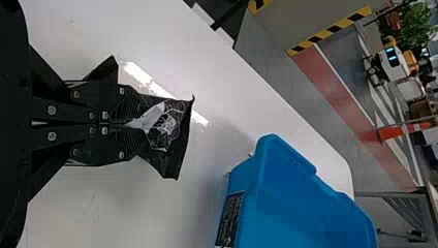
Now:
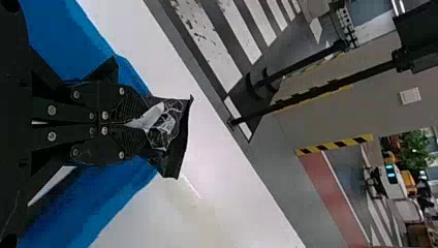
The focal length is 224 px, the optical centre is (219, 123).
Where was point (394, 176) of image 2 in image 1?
[395, 58]
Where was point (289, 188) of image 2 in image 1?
[288, 91]
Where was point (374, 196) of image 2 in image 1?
[376, 84]
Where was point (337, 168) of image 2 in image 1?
[335, 63]
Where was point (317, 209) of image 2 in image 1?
[320, 106]
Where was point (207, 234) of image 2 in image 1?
hidden
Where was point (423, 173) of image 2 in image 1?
[424, 50]
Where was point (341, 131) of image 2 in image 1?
[333, 13]
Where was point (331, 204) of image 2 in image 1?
[333, 99]
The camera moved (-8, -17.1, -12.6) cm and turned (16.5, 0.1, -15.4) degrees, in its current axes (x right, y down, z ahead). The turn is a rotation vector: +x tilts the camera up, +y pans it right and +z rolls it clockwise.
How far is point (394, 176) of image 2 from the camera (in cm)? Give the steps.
Same point in image 1: (395, 58)
Lens distortion: small
Without the rotation = (395, 58) rotated by (-16.5, -0.1, 15.4) degrees = (395, 171)
Shift in y = 171 - 176 = -5 px, too small to triangulate
Depth: about 530.1 cm
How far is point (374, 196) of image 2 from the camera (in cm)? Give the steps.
Same point in image 1: (376, 84)
Lens distortion: small
Without the rotation = (376, 84) rotated by (-16.5, -0.1, 15.4) degrees = (374, 192)
Shift in y = 192 - 196 = -4 px, too small to triangulate
Depth: about 551.2 cm
